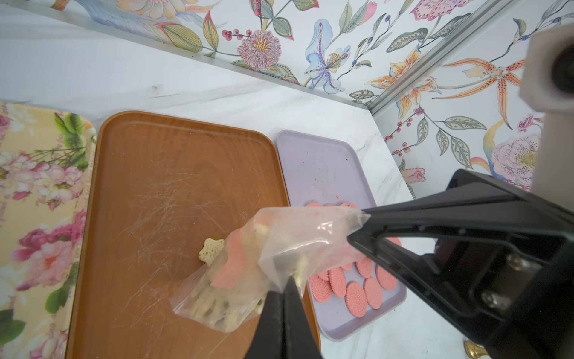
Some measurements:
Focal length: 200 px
How far away from the viewer does the spot at pixel (181, 63) sit? (in metres) Format: JSON

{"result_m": 0.324}

Is distance camera to the spot at pixel (503, 252) smaller than 0.037 meters? Format: JSON

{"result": false}

Check which of the spot at pixel (88, 75) and the spot at pixel (463, 310) is farther from the camera. Format: JSON

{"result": "spot at pixel (88, 75)"}

From this vantage point, how far off is the spot at pixel (361, 296)? (in metres) Format: JSON

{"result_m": 0.310}

i need the depth for the spot at pixel (50, 200)
(in metres) Format: JSON

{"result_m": 0.176}

distance from camera to the spot at pixel (245, 190)? (in metres) Format: JSON

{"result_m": 0.284}

